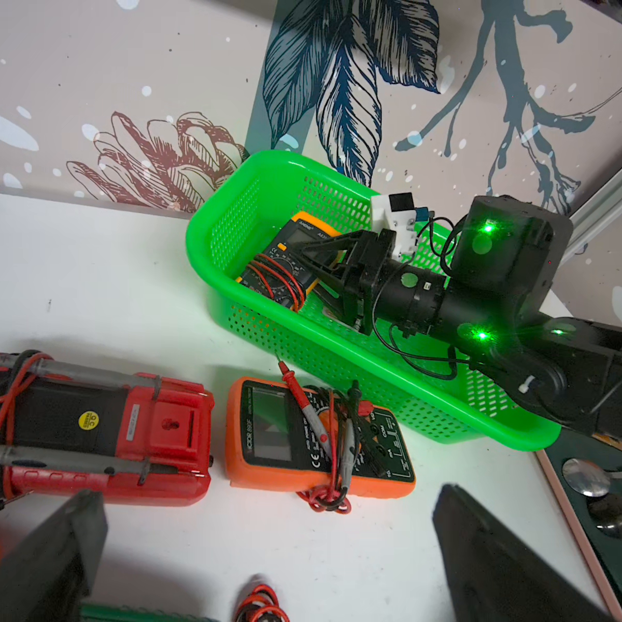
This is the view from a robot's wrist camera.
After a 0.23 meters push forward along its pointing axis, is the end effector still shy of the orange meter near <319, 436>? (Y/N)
N
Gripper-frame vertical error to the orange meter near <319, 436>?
0.128 meters down
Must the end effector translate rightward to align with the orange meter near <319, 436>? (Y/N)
Y
